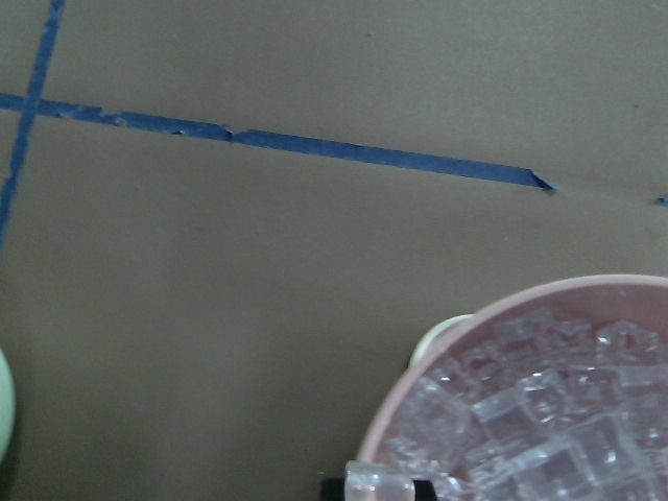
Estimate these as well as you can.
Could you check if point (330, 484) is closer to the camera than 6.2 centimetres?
No
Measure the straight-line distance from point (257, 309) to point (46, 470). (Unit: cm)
The distance is about 15.1 centimetres.
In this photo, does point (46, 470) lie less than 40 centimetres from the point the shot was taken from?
Yes
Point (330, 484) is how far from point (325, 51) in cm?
Roughly 25.1 centimetres in a straight line.
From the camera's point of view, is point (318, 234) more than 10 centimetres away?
Yes
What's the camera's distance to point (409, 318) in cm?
Approximately 27.7 centimetres.
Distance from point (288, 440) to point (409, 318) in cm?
Best guess: 9.7 centimetres.
